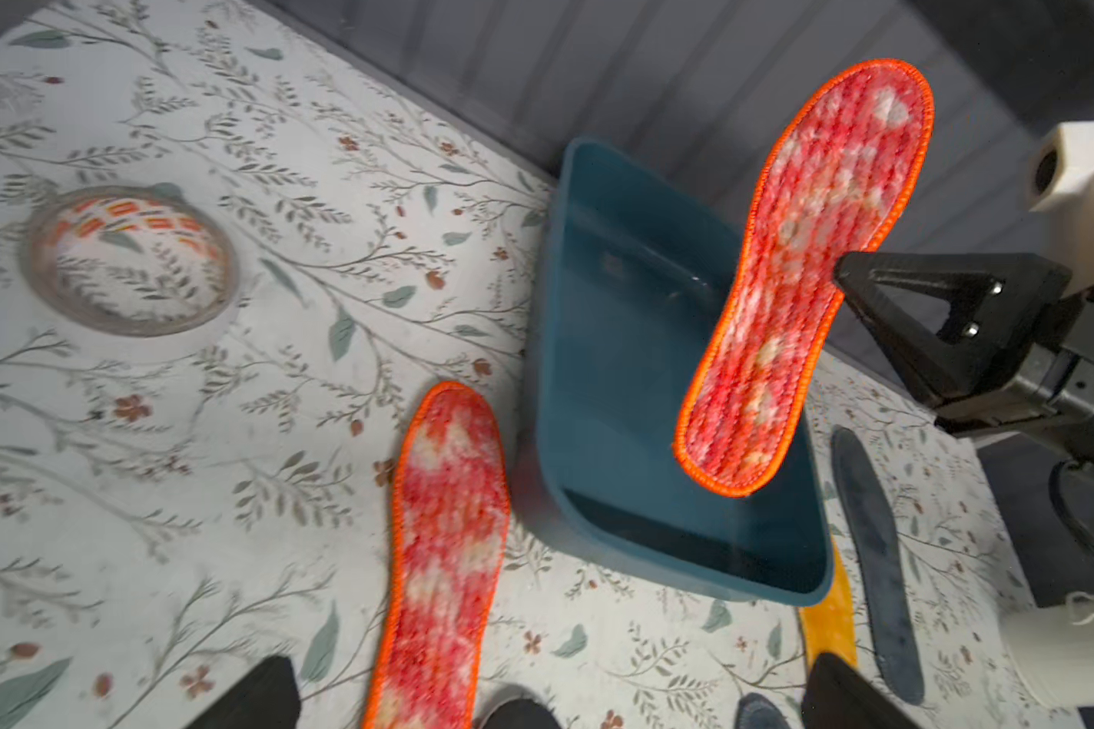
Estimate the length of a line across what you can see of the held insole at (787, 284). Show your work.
Actual size ~ 23.0 cm
Opposite edges: (693, 478), (896, 60)
Apparent size = sqrt((896 - 693)**2 + (478 - 60)**2) = 465 px
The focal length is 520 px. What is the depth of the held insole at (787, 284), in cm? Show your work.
Distance from the camera = focal length * actual size / apparent size = 520 * 23.0 / 465 = 25.7 cm
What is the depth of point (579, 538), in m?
0.282
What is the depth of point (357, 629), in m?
0.265
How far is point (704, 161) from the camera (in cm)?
53.5
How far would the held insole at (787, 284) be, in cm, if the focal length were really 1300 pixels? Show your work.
Distance from the camera = focal length * actual size / apparent size = 1300 * 23.0 / 465 = 64.3 cm
